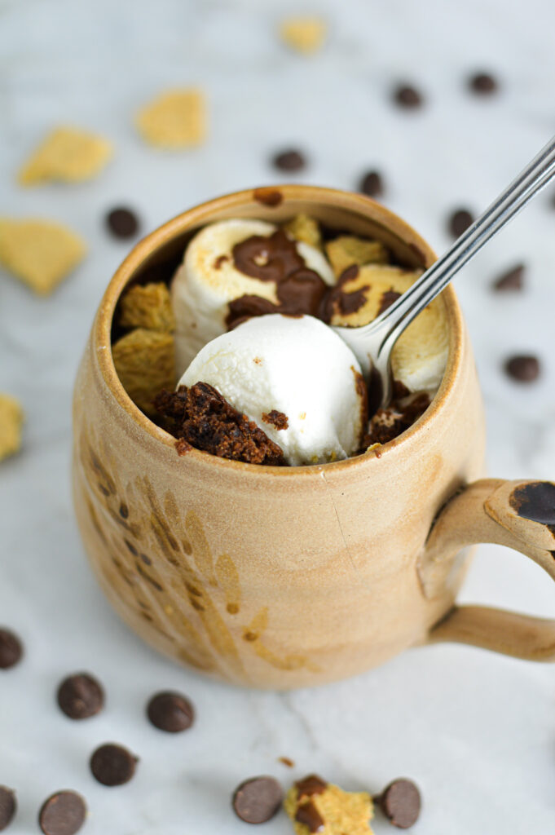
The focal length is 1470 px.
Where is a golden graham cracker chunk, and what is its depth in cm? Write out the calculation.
Position in the image: (66, 158)
Endpoints: (18, 174), (110, 144)
Apparent size = √((110 - 18)² + (174 - 144)²) = 97 px
True size ≈ 2.8 cm
Depth = focal length × true size / apparent size = 1470 × 2.8 / 97 = 42.4 cm
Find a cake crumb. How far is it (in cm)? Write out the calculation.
Position in the image: (214, 425)
Endpoints: (160, 392), (282, 465)
Apparent size = √((282 - 160)² + (465 - 392)²) = 142 px
True size ≈ 2.7 cm
Depth = focal length × true size / apparent size = 1470 × 2.7 / 142 = 28.0 cm
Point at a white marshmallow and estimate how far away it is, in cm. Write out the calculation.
Position in the image: (221, 282)
Endpoints: (176, 324), (276, 227)
Apparent size = √((276 - 176)² + (324 - 227)²) = 139 px
True size ≈ 2.9 cm
Depth = focal length × true size / apparent size = 1470 × 2.9 / 139 = 30.7 cm
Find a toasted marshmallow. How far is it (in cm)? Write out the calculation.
Position in the image: (288, 384)
Endpoints: (213, 339), (364, 430)
Apparent size = √((364 - 213)² + (430 - 339)²) = 176 px
True size ≈ 3.4 cm
Depth = focal length × true size / apparent size = 1470 × 3.4 / 176 = 28.4 cm
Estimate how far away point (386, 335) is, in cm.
29.5
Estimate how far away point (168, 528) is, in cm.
27.9
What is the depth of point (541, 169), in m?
0.273
